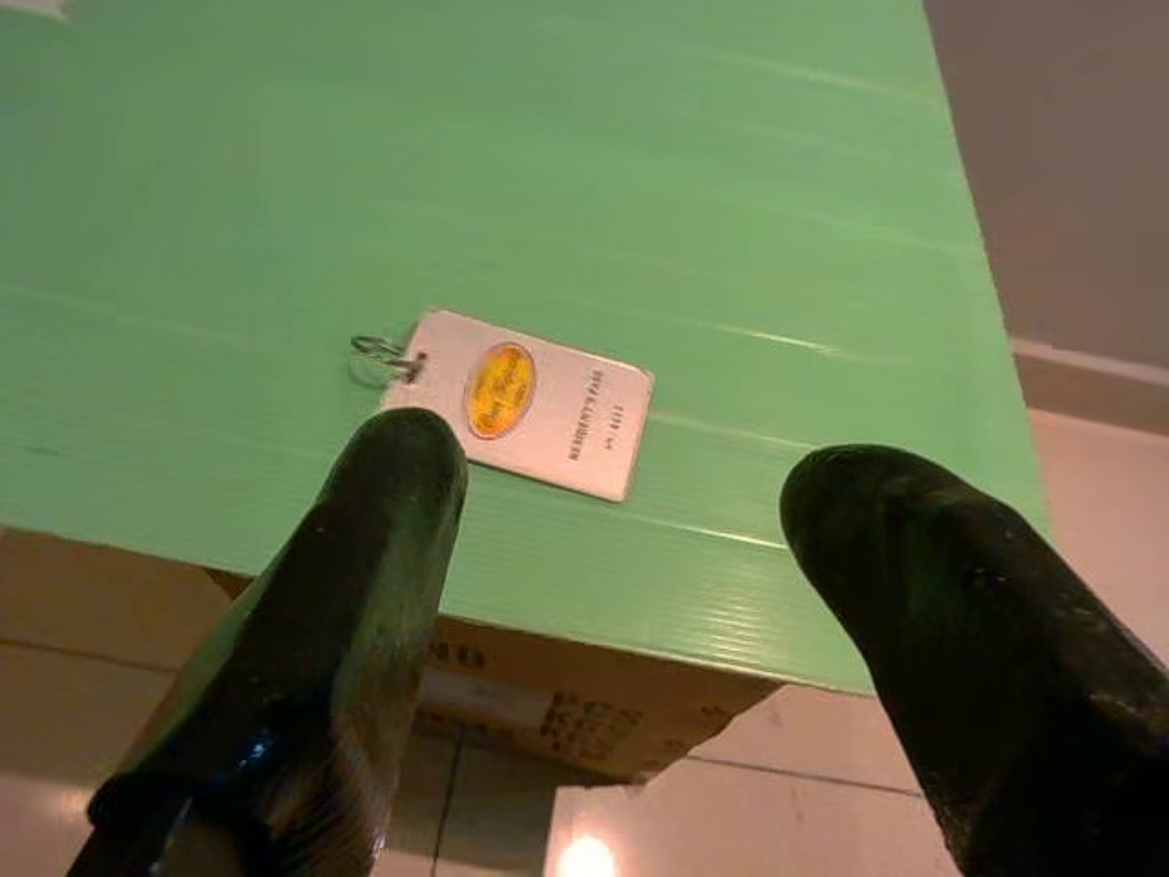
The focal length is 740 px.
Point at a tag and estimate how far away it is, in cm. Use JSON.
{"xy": [521, 399], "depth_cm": 21.6}
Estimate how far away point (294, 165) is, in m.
0.258
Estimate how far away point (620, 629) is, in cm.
18.5
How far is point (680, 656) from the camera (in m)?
0.185
